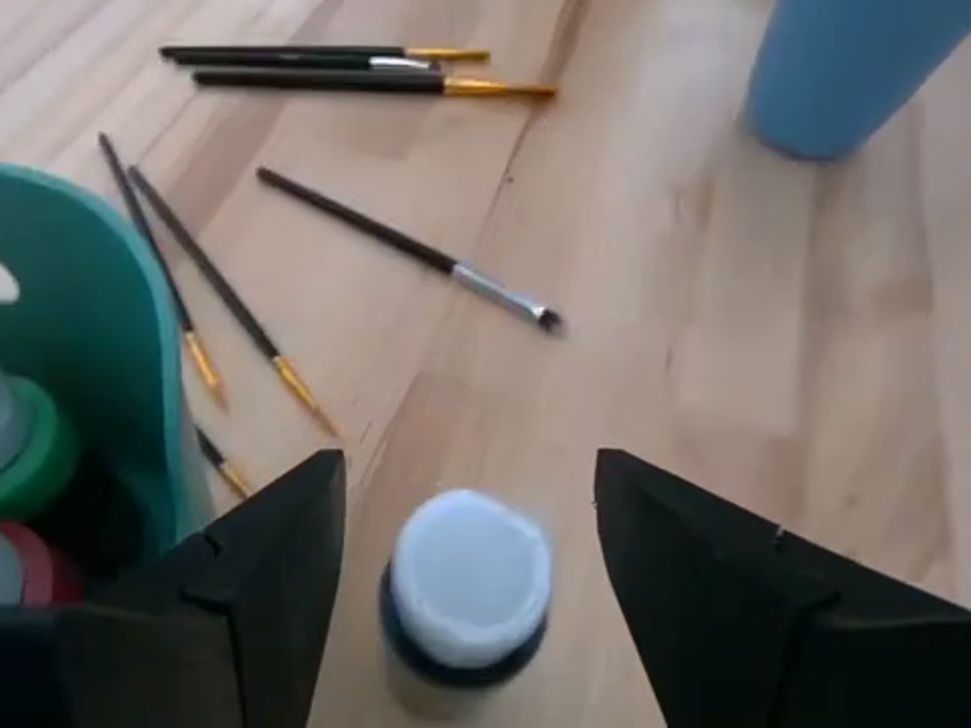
(1) Give the horizontal offset in the image from the fingertips to the teal bin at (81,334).
[a] left by 8.9 centimeters
[b] right by 8.9 centimeters
Solution: a
(2) gripper has to go right for the blue cup at (850,51)?
[a] No
[b] Yes
Solution: b
(3) The teal bin: how far in front of the fingers, along the direction the hand points?
[a] 5.2 centimeters
[b] 2.6 centimeters
Solution: a
